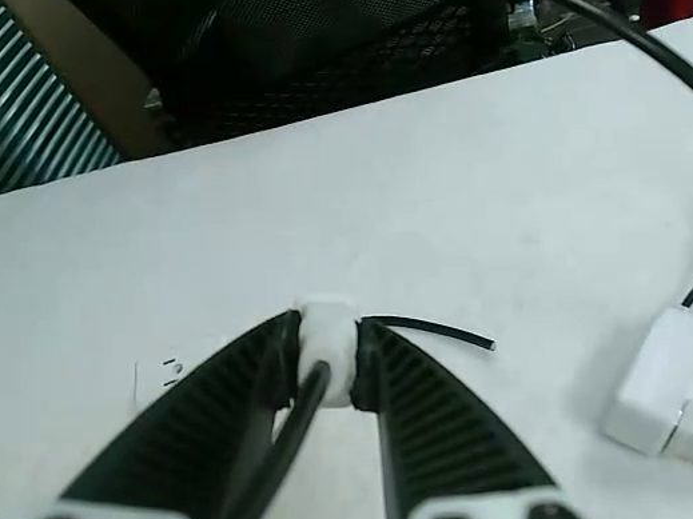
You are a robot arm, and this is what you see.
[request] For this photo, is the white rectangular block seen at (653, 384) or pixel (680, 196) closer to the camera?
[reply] white rectangular block seen at (653, 384)
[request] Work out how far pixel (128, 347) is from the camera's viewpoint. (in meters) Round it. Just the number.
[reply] 0.35
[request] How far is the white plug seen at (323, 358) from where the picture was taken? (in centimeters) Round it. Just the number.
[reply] 13
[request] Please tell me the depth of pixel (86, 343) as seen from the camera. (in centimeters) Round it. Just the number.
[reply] 37
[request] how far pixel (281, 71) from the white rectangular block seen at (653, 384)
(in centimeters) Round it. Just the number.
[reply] 54
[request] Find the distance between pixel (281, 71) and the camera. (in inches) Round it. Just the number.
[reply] 26
